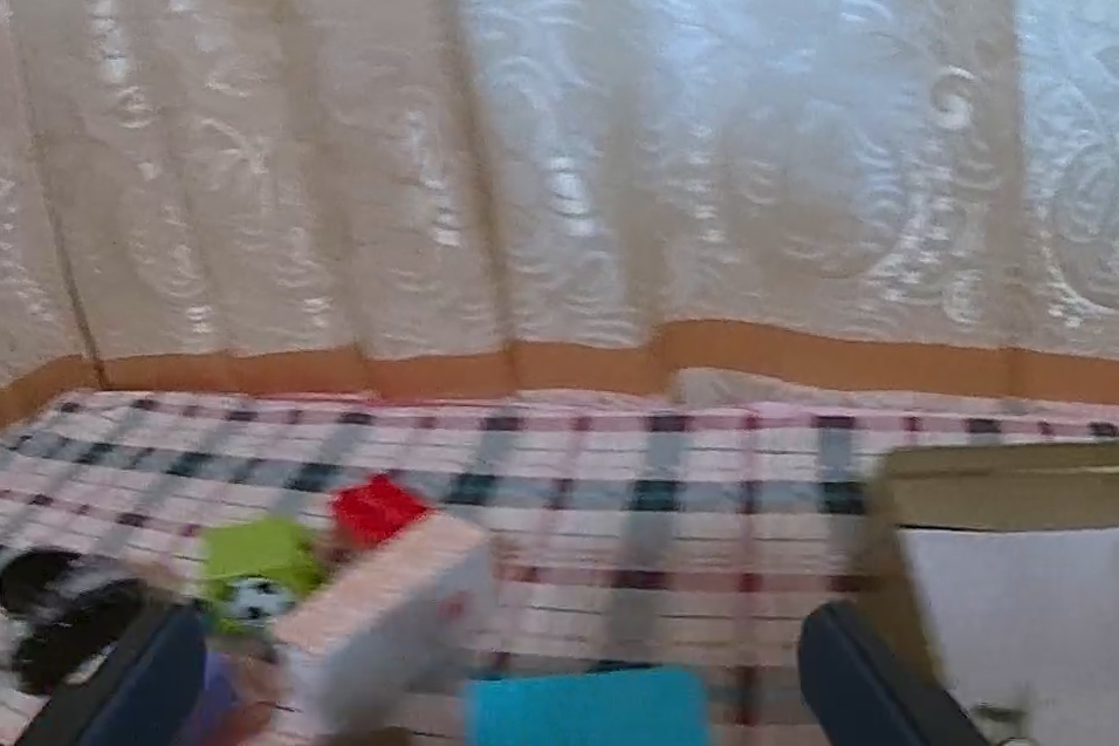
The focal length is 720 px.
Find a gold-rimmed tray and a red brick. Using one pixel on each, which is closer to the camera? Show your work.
Gold-rimmed tray: pixel (1105, 467), depth ≈ 21.4 cm
Red brick: pixel (383, 508), depth ≈ 29.3 cm
Compare the depths: 21.4 < 29.3
Closer: gold-rimmed tray
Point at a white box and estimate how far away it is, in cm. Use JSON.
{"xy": [392, 625], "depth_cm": 21.3}
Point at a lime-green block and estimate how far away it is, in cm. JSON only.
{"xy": [260, 555], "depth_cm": 25.5}
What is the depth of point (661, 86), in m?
0.319
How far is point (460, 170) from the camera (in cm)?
33.8
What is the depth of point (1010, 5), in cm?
22.1
